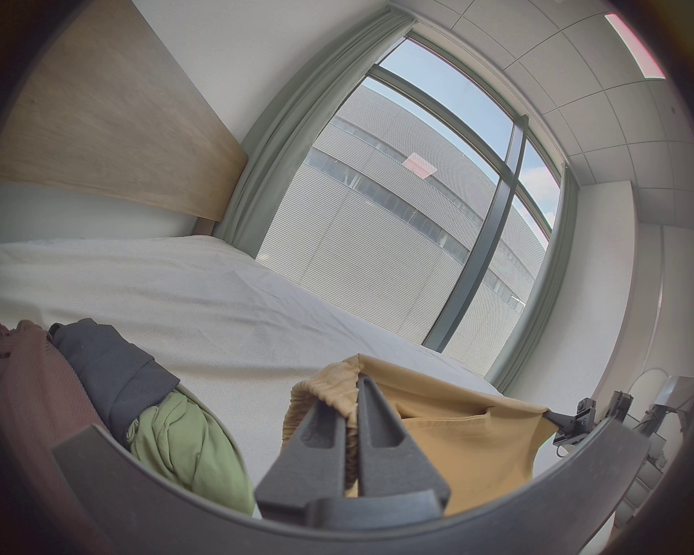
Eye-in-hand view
Find the depth of the spot at <398, 202>.
Answer: The spot at <398, 202> sits 45 in from the camera.
What's the camera's distance to the spot at <292, 114>?
Answer: The spot at <292, 114> has a depth from the camera of 31 in.
please estimate depth for the spot at <308, 438>
Answer: The spot at <308, 438> sits 2 in from the camera.
What's the distance to the spot at <362, 297> from the camera position?
Answer: The picture puts the spot at <362, 297> at a depth of 47 in.
